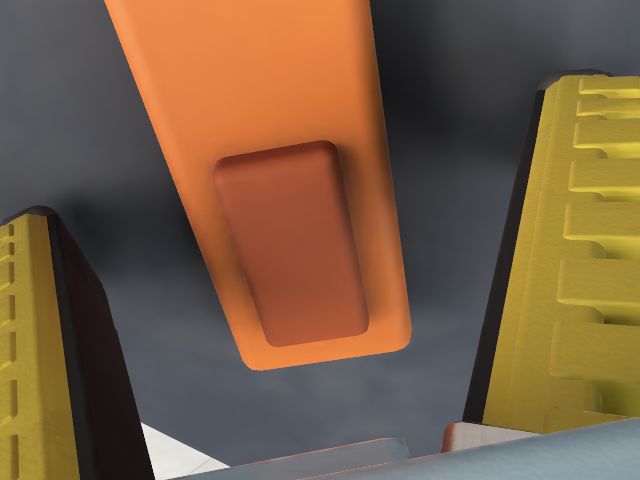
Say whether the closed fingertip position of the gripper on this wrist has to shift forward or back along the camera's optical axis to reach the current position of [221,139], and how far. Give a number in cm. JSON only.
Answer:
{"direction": "back", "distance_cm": 2.4}

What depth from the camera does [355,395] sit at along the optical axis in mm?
190

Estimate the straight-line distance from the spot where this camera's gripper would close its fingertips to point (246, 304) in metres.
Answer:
0.03

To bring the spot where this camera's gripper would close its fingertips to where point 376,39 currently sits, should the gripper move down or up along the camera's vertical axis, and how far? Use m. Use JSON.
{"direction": "up", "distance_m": 0.031}

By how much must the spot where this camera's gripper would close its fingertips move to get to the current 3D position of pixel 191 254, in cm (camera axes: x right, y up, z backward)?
(-2.8, -1.4, -1.5)

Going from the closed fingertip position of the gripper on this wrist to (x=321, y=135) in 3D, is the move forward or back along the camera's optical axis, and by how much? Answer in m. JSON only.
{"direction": "back", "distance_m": 0.024}

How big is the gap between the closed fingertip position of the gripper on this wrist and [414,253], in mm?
37

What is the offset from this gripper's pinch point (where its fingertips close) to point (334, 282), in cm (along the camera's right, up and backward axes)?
(0.8, -2.0, 1.0)

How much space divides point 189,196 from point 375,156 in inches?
1.52

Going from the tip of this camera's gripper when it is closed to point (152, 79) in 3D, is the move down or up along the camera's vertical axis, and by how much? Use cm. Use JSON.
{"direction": "up", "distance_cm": 1.8}

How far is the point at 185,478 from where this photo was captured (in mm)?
61

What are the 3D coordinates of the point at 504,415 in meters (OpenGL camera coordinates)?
(0.020, -0.019, -0.064)

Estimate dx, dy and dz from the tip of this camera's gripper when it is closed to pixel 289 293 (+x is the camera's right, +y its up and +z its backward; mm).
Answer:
(-2, -22, 8)

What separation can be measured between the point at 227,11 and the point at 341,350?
8.6cm

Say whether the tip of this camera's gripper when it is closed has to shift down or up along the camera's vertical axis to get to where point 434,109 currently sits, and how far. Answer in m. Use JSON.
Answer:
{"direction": "up", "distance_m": 0.019}

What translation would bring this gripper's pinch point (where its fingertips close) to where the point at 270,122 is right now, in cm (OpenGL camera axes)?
(-0.5, 1.2, 2.6)

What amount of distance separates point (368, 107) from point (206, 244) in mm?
46

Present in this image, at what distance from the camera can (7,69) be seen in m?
0.12

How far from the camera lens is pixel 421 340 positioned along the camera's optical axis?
177 mm

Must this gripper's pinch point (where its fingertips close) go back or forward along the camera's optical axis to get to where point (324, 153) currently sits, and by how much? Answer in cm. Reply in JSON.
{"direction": "back", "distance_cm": 2.7}
